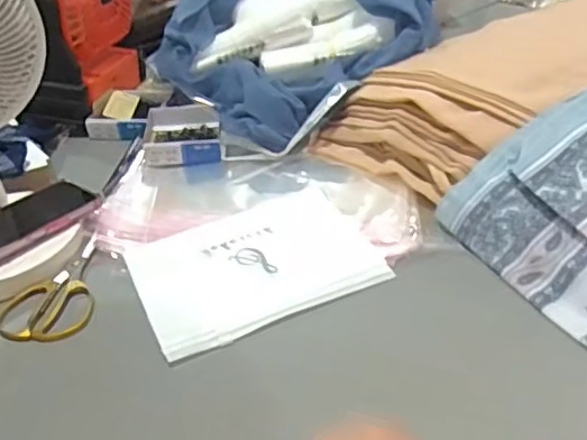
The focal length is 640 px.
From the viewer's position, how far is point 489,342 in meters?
0.542

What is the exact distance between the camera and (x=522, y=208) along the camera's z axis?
62.4 centimetres

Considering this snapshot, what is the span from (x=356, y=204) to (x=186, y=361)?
0.848 ft

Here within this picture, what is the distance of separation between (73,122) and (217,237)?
1.351 ft

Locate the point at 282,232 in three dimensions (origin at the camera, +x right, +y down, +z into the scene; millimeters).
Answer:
(-12, 13, 682)

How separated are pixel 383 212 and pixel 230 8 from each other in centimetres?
49.0

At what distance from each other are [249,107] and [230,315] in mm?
320

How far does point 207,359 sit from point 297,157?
345mm

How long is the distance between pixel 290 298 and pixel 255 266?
58mm

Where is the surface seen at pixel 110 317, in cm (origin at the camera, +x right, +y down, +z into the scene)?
(-16.7, 8.9, 59.8)

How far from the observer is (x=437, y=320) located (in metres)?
0.568

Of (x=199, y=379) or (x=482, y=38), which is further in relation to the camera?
(x=482, y=38)

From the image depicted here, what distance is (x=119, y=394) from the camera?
53.4 cm

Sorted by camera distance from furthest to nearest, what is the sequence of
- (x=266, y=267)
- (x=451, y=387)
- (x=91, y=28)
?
(x=91, y=28), (x=266, y=267), (x=451, y=387)

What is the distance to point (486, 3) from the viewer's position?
130.6cm

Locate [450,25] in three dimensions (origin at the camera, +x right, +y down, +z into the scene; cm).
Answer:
(30.4, -37.7, 121.6)

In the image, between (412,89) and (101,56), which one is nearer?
(412,89)

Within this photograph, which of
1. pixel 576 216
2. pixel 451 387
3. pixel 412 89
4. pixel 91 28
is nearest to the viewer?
pixel 451 387

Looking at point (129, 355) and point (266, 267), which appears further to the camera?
point (266, 267)

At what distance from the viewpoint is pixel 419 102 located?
740 mm

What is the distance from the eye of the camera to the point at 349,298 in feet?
1.978

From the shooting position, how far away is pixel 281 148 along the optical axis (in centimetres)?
80.6

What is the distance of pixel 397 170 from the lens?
2.393 ft
